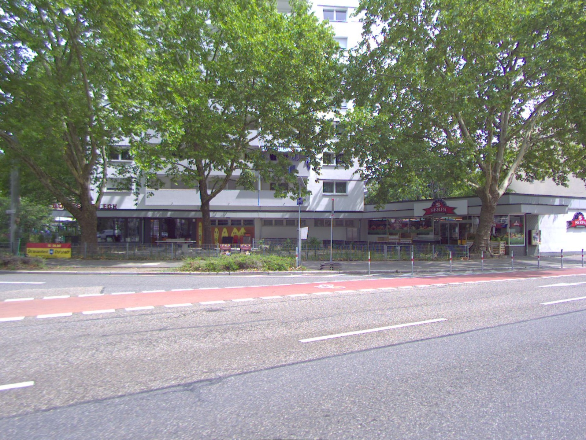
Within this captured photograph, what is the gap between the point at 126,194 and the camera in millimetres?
33129

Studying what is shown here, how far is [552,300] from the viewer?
301 inches

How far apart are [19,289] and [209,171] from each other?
84.9 feet

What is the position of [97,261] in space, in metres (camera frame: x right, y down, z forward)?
(-9.57, 1.94, 17.51)

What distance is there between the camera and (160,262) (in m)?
17.0

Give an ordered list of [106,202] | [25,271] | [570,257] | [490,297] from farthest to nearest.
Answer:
1. [106,202]
2. [570,257]
3. [25,271]
4. [490,297]

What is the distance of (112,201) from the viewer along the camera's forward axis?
1232 inches

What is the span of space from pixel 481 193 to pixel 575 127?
9590mm

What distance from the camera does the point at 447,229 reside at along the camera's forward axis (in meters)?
36.8

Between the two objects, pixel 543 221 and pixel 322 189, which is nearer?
pixel 543 221

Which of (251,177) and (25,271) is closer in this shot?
(25,271)

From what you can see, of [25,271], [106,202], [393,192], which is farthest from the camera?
[393,192]

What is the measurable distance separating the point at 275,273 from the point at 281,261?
1558 millimetres

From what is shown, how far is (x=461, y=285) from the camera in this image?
10042 millimetres

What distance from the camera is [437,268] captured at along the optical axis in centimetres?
1558

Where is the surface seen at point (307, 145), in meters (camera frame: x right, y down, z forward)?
(0.88, -4.56, 23.11)

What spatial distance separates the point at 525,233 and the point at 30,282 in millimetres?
29672

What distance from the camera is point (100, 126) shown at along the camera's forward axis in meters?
16.9

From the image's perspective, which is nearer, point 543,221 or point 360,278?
point 360,278

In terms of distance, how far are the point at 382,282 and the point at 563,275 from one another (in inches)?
290

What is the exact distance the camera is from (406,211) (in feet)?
98.1

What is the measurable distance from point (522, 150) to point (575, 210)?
22.1 ft

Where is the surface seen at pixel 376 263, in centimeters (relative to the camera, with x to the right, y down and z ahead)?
(392, 196, 1699)
